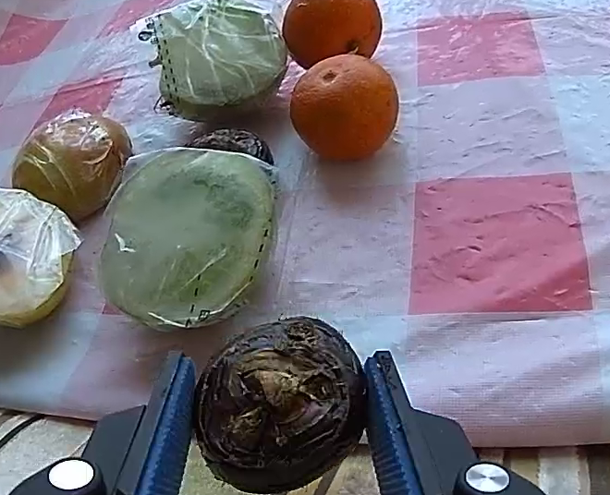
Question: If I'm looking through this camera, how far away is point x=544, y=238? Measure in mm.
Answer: About 171 mm

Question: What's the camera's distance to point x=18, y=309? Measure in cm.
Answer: About 19.5 cm

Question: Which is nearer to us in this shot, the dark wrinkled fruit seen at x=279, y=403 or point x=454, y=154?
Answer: The dark wrinkled fruit seen at x=279, y=403

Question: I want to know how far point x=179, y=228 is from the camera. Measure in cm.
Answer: About 17.4 cm

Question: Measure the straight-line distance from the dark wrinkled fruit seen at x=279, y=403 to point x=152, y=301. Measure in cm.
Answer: About 7.3 cm

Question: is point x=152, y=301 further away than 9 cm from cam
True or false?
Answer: True

